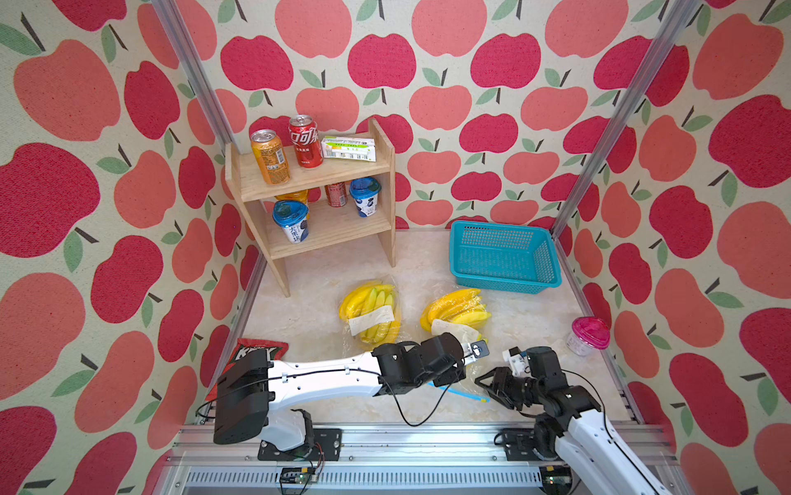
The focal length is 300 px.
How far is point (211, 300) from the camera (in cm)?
89.2
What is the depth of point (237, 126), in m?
0.94
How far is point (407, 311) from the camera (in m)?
1.00
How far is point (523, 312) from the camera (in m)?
1.00
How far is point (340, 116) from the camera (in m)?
0.93
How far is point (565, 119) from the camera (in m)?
0.93
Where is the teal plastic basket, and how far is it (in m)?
(518, 259), 1.301 m
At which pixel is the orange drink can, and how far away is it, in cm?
(269, 151), 65.9 cm
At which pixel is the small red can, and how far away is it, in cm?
(336, 192), 95.1 cm
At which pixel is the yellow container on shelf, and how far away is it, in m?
(302, 196), 0.892 m
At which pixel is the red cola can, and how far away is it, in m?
(303, 131), 0.703 m
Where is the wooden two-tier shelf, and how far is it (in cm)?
(303, 189), 74.8 cm
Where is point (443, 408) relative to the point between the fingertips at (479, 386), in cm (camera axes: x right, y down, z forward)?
-9.8, 5.9, -0.6
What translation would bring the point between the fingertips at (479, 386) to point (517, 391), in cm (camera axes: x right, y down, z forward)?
6.2, -3.0, -10.2
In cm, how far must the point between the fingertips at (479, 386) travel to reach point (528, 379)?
14.5
